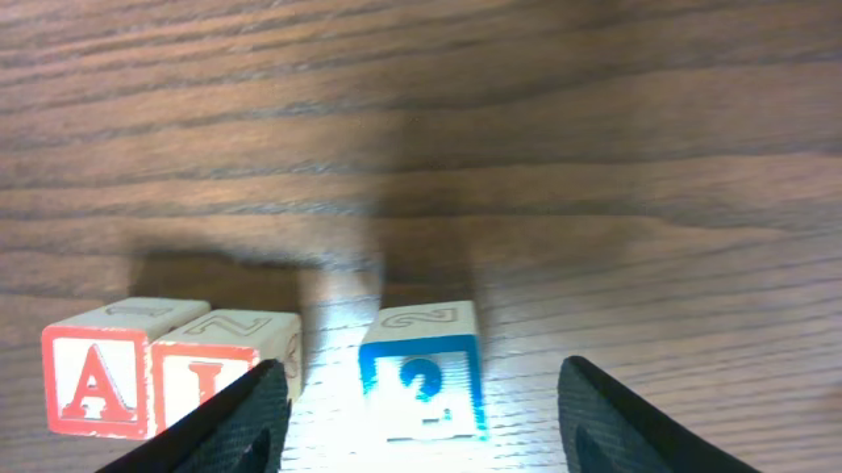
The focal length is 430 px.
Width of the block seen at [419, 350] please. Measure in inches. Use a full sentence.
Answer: The block seen at [419, 350] has a width of 1.1 in.
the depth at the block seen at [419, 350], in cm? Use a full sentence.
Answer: The distance between the lens and the block seen at [419, 350] is 10.3 cm.
